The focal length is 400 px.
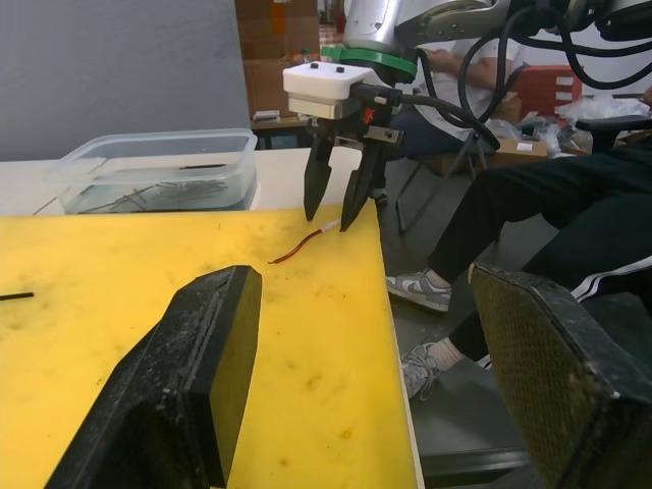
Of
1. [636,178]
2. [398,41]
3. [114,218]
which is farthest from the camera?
[636,178]

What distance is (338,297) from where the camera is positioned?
274 mm

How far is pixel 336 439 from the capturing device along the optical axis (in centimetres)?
18.9

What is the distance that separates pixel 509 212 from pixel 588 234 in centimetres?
22.7

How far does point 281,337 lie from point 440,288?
1.121 meters

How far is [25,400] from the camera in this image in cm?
21.1

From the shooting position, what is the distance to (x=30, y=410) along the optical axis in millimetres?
206

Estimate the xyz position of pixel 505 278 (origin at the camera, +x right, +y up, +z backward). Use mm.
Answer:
(37, -7, -83)

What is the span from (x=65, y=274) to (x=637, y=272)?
3.347 ft

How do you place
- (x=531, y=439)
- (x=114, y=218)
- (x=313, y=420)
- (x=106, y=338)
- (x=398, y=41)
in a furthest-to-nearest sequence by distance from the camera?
(x=114, y=218) > (x=398, y=41) > (x=106, y=338) > (x=313, y=420) > (x=531, y=439)

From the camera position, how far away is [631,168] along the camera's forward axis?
0.954m

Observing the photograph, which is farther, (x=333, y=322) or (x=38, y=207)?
(x=38, y=207)

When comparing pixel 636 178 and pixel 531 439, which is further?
pixel 636 178

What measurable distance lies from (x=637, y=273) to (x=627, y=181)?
229mm

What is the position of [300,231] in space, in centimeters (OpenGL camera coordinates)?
(-2.4, 1.3, -35.1)

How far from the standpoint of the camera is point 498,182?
1088mm

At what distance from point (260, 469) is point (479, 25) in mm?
328

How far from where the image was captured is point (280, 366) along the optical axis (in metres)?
0.226

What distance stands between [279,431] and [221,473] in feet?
0.465

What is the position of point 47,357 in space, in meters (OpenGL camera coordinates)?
(-0.166, -0.065, -0.237)

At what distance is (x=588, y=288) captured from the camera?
0.904 meters

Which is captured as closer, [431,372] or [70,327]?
[70,327]

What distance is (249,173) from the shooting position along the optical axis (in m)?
0.428
